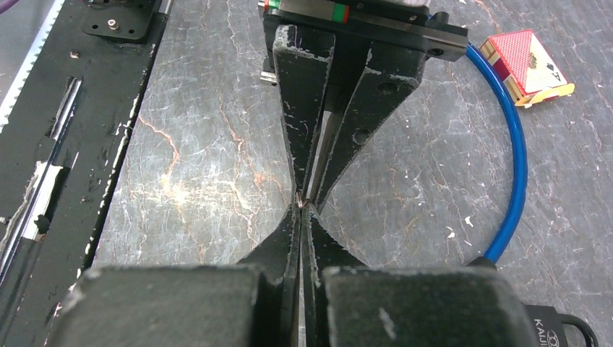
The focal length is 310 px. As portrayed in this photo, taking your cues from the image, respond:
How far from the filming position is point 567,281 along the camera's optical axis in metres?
0.30

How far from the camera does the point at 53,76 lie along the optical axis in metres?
0.33

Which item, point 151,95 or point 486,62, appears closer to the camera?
point 151,95

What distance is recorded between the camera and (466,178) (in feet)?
1.09

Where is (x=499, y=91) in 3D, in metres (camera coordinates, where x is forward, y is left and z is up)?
(0.370, -0.233, 0.099)

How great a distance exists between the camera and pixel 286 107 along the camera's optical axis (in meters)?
0.14

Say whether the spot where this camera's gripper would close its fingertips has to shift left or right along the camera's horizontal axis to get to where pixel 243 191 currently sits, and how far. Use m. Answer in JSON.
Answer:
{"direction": "left", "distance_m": 0.058}

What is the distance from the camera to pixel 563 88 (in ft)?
1.17

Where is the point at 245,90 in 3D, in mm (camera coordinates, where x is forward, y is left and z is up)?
(348, 66, 94)

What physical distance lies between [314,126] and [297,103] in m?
0.01

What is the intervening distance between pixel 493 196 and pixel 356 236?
6.19 inches

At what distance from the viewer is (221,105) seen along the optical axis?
33.8cm

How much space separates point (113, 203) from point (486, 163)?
38.4 centimetres

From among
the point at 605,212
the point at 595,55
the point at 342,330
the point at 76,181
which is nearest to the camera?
the point at 342,330

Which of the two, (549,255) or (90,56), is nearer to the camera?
(549,255)

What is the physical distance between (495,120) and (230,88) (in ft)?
1.01

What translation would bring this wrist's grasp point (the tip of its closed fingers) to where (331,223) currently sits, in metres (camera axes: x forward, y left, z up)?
(0.153, -0.027, -0.030)

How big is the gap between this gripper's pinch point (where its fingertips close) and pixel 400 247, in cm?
18.5

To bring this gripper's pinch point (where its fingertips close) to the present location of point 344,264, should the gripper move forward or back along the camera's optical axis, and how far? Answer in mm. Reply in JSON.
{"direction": "back", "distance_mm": 70}

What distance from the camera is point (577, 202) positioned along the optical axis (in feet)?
1.10

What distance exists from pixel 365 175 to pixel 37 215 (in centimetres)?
31.0

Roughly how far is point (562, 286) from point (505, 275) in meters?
0.06

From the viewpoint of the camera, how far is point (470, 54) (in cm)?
38.8

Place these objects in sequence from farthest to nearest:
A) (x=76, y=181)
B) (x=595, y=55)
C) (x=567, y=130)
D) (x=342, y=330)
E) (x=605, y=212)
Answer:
(x=595, y=55)
(x=567, y=130)
(x=605, y=212)
(x=76, y=181)
(x=342, y=330)

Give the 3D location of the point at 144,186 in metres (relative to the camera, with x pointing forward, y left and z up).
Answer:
(0.299, 0.154, -0.011)

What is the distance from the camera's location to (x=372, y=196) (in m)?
0.32

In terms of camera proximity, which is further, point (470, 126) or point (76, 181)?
point (470, 126)
